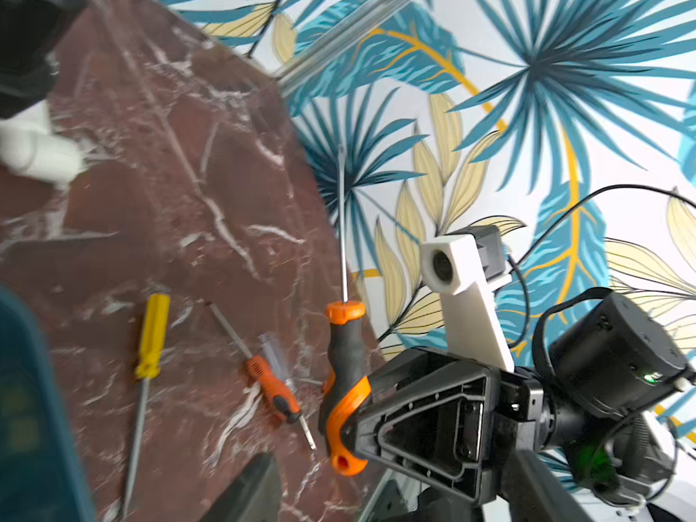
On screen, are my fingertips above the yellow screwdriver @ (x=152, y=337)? No.
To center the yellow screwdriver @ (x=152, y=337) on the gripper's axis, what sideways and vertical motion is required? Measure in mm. Left by 200mm, then down by 111mm.
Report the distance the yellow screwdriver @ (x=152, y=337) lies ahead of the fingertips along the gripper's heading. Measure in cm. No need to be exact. Around 19cm.
